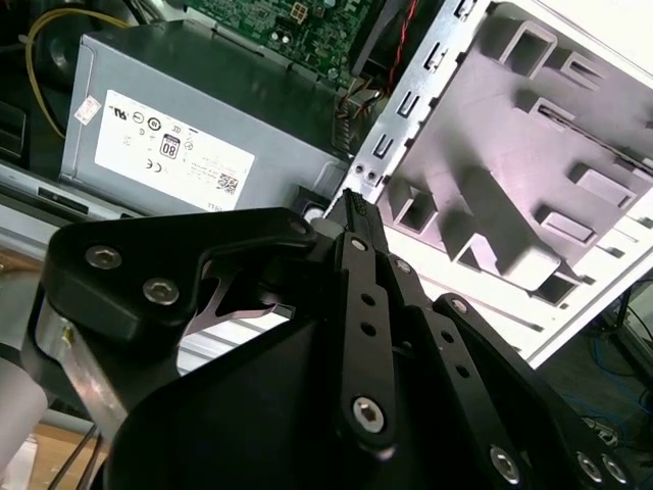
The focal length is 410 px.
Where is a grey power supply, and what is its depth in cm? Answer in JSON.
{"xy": [194, 133], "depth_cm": 20.5}
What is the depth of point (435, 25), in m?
0.162
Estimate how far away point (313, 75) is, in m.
0.328
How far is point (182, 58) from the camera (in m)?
0.221
